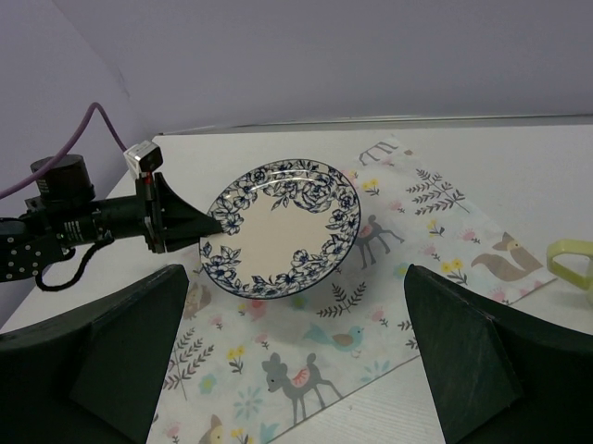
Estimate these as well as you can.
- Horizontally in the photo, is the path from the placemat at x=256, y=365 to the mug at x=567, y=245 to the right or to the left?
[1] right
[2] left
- [1]
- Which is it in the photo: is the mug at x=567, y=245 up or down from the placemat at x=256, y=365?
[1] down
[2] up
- [2]
